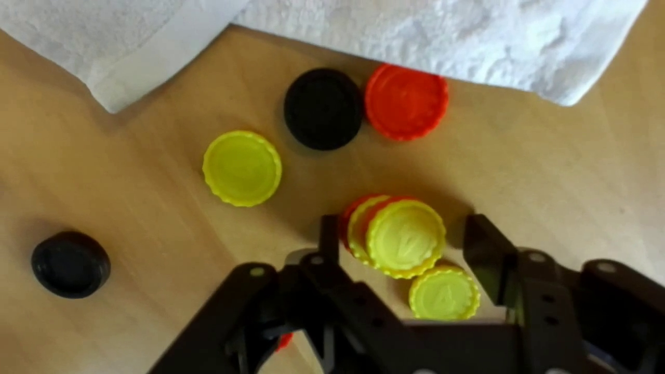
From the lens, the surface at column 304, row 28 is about 0.139 meters away.
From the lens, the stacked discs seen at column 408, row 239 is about 0.148 meters away.
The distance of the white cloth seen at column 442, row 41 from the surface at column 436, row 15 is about 0.008 meters.
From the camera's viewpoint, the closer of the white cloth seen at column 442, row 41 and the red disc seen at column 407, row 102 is the white cloth.
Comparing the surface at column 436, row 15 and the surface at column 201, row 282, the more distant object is the surface at column 201, row 282.
